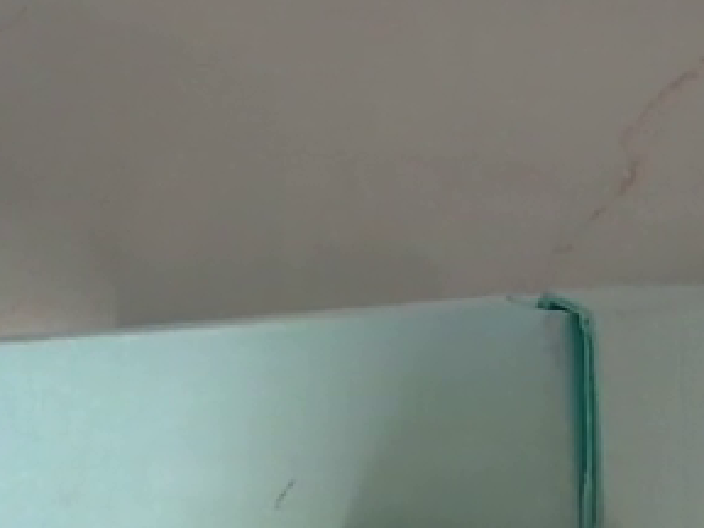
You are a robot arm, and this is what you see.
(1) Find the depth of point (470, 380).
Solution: I'd estimate 8.9 cm.
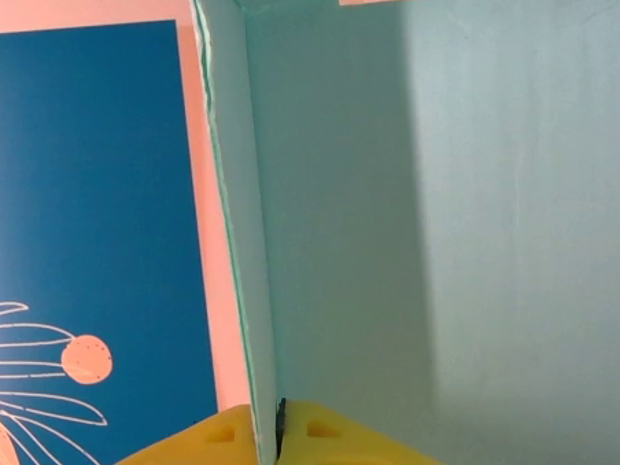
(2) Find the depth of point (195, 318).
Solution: I'd estimate 38.0 cm.
